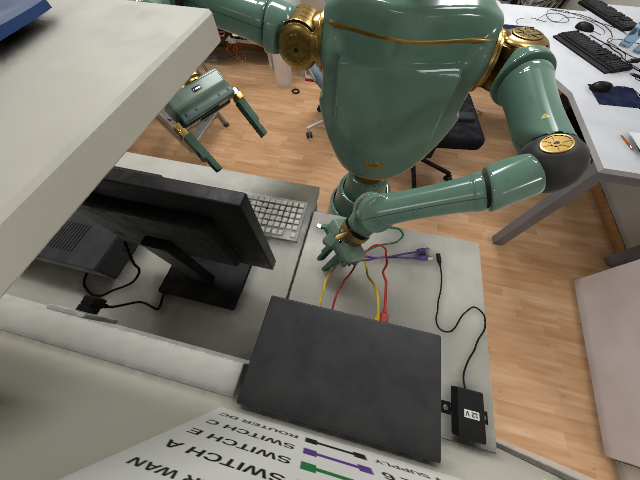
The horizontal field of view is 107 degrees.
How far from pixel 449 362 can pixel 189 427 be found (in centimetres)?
56.0

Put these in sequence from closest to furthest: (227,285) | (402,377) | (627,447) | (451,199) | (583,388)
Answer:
1. (402,377)
2. (451,199)
3. (227,285)
4. (627,447)
5. (583,388)

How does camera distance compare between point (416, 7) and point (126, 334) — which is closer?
point (126, 334)

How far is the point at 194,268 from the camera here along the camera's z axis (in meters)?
0.539

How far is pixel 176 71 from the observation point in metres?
0.147

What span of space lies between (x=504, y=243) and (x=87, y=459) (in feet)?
6.720

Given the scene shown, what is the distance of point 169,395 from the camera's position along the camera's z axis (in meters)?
0.306

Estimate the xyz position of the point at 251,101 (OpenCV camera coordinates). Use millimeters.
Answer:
(-703, -1422, 2421)

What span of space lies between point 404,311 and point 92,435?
0.590 meters

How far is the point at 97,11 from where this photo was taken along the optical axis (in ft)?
0.537

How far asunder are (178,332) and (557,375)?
1.868 meters

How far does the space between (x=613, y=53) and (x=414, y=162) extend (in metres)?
1.846

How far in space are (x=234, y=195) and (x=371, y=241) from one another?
1.533 feet

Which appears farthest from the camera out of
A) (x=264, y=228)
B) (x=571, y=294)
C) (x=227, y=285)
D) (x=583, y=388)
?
(x=571, y=294)

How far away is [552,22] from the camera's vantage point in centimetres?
161.4

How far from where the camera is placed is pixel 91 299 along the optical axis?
486mm

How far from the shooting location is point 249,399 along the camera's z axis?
33.1 centimetres

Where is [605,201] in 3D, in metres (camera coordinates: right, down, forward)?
(2.116, -0.285, 1.748)

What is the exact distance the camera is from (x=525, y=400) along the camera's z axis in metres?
1.239

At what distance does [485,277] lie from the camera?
154.9 centimetres

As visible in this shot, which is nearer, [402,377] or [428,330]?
[402,377]

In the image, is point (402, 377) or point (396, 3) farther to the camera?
point (396, 3)

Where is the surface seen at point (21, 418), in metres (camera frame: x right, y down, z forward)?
(-0.209, 0.125, 0.165)
